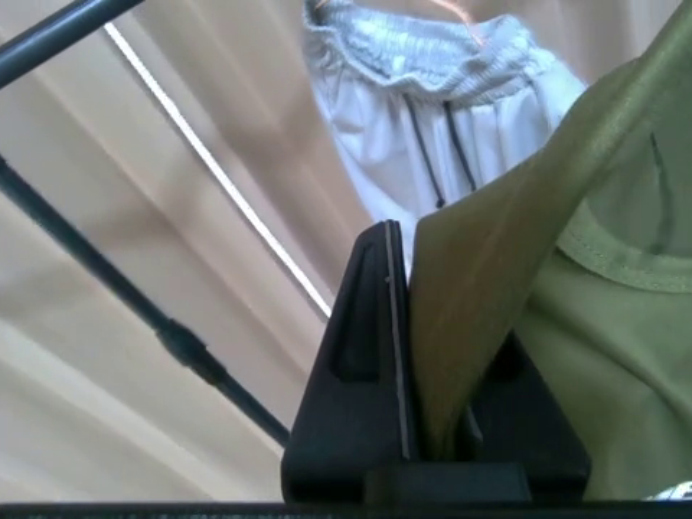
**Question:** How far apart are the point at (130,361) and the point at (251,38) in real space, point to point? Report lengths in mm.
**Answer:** 537

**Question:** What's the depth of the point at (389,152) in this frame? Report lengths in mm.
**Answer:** 539

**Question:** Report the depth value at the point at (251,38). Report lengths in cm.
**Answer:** 59.6

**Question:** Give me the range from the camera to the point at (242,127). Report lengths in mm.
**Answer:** 647

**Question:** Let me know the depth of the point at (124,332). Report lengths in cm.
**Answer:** 75.0

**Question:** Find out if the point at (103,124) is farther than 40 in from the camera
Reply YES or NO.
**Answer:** NO.

